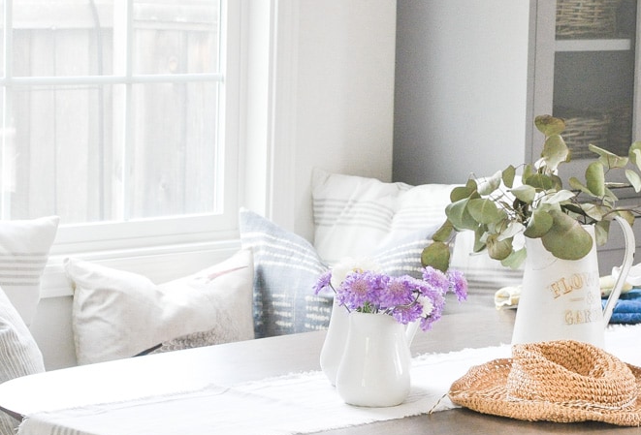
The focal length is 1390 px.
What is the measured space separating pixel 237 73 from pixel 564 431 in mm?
1696

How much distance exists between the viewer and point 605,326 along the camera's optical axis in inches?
89.6

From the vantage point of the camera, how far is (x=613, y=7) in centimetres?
344

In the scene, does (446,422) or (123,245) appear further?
(123,245)

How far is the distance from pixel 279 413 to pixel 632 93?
187 centimetres

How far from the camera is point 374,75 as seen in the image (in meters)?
3.58

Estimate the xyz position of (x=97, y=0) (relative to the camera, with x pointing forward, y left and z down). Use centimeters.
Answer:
(314, 50, -49)

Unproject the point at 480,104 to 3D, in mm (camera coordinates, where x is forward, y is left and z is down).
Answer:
(3408, -391, -277)

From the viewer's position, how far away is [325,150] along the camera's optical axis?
138 inches

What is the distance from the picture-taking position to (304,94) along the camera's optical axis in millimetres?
3416

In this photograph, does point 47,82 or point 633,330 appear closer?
point 633,330

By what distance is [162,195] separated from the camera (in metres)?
3.28

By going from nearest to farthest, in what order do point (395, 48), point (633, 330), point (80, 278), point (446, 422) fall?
1. point (446, 422)
2. point (633, 330)
3. point (80, 278)
4. point (395, 48)

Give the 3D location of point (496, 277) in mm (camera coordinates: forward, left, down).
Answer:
(3119, -395, 135)

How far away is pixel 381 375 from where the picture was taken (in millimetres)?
1959

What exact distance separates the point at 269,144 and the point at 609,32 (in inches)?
35.1

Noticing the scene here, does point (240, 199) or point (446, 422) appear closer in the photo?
point (446, 422)

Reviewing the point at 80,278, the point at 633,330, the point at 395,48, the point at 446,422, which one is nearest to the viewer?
the point at 446,422

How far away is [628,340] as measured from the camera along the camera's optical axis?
95.7 inches

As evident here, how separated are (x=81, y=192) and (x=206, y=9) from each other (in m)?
0.54

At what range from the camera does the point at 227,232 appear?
3.38 metres

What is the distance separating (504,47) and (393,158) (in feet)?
1.57

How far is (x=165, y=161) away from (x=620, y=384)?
1583 mm
